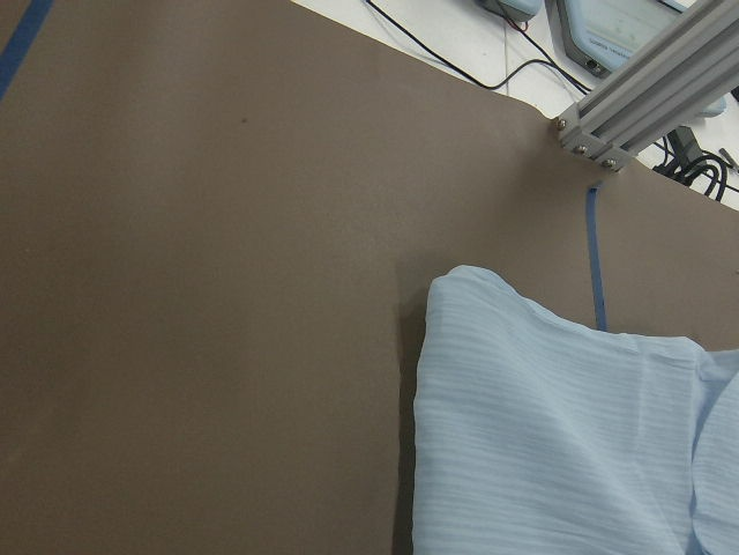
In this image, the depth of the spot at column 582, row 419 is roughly 0.35 metres.
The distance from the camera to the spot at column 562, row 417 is 0.32 metres.
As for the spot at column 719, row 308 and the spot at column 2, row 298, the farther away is the spot at column 719, row 308.
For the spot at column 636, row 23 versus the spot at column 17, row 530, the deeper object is the spot at column 636, row 23.
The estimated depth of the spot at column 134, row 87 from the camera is 0.30 metres.
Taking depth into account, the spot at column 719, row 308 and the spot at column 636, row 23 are 0.51 metres apart.
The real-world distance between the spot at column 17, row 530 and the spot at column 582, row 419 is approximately 0.31 metres.
